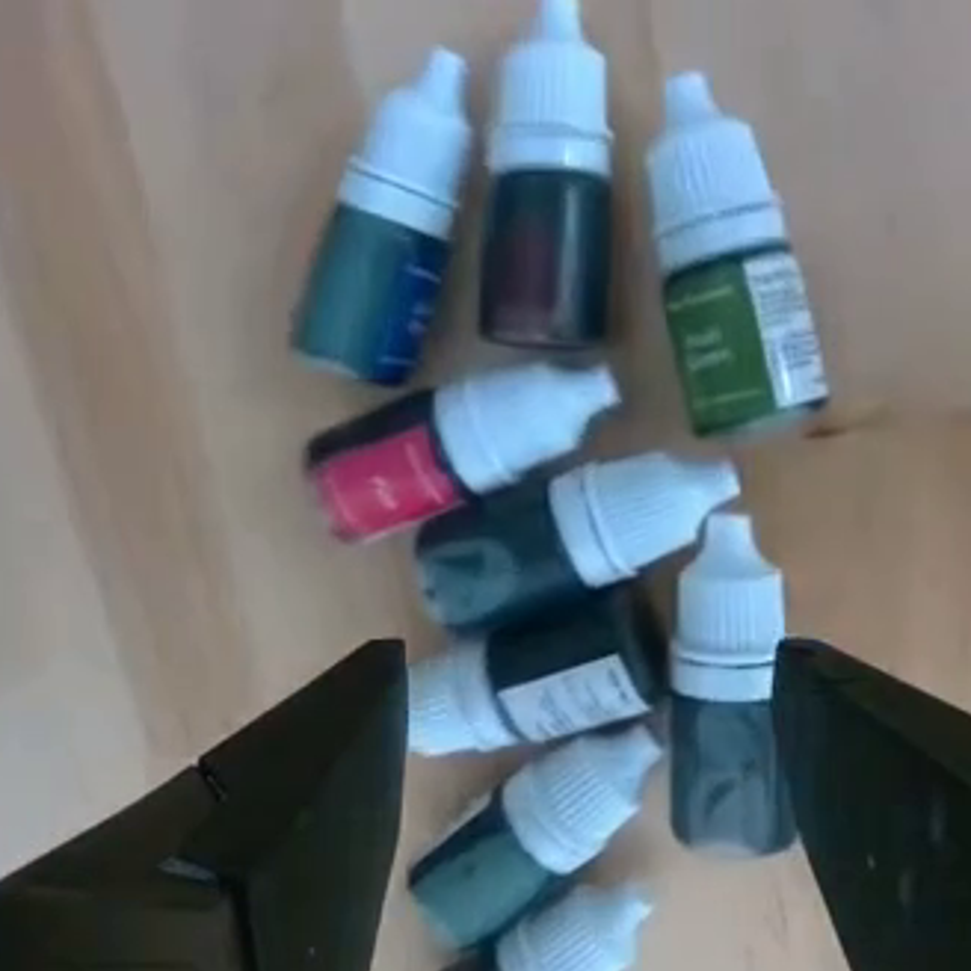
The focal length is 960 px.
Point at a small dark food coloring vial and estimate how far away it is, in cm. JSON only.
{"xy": [546, 217], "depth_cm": 13.0}
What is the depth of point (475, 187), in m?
0.14
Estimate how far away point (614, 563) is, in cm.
13.7
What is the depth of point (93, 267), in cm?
16.9
